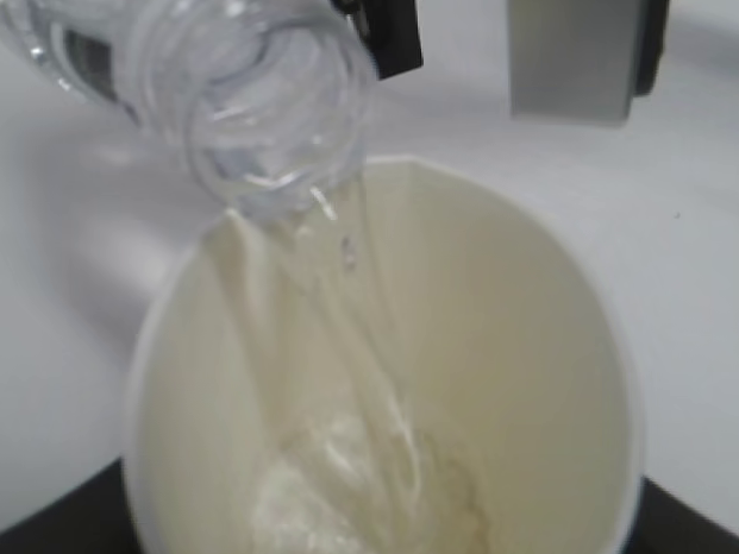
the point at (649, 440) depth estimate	7.8 in.
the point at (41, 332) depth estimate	9.0 in.
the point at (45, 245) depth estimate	10.0 in.
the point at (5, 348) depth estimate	8.8 in.
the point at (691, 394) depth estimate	8.2 in.
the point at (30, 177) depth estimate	10.9 in.
